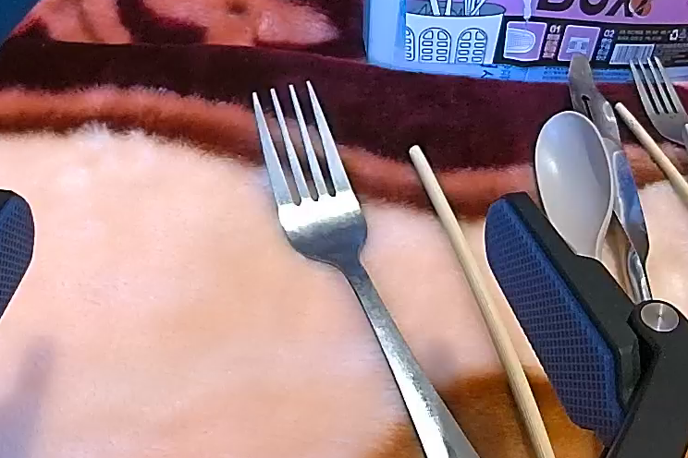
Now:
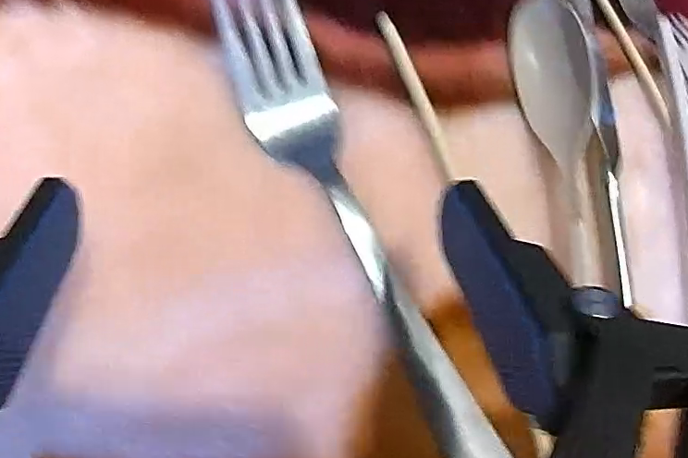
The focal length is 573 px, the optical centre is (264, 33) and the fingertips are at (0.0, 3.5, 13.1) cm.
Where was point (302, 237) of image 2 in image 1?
[322, 319]
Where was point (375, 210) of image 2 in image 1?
[395, 300]
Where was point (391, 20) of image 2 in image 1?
[420, 148]
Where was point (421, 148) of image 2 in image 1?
[442, 249]
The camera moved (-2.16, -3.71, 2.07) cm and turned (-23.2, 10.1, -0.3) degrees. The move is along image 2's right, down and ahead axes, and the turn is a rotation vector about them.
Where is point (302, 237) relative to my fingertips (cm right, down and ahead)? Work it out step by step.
In image 1: (322, 319)
Lens distortion: too large to triangulate
Depth ≈ 14.1 cm
Right of the camera ≈ 1.0 cm
Down from the camera ≈ 5.3 cm
Offset = (right, down, depth) − fingertips = (1.0, 5.3, 14.1) − (0.0, 3.5, 13.1) = (1.0, 1.8, 1.0) cm
Would the fingertips close on that exact spot? no
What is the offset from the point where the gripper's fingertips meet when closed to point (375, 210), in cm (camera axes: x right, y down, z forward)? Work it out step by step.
In image 1: (395, 300)
Lens distortion: too large to triangulate
Depth ≈ 14.7 cm
Right of the camera ≈ 3.0 cm
Down from the camera ≈ 4.8 cm
Offset = (right, down, depth) − fingertips = (3.0, 4.8, 14.7) − (0.0, 3.5, 13.1) = (3.0, 1.3, 1.6) cm
Would the fingertips close on that exact spot? maybe
